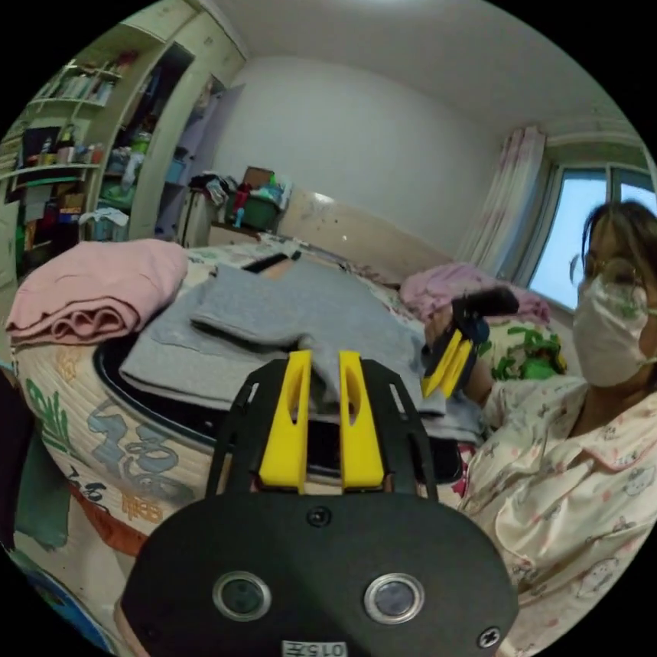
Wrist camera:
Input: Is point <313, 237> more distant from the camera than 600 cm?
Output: no
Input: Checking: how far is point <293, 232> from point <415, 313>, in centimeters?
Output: 221.7 cm
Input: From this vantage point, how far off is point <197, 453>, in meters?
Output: Maybe 0.215 m.
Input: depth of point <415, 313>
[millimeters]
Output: Looks like 1475 mm.
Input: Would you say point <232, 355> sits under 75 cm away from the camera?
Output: yes
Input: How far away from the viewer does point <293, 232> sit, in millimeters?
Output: Roughly 2916 mm from the viewpoint.
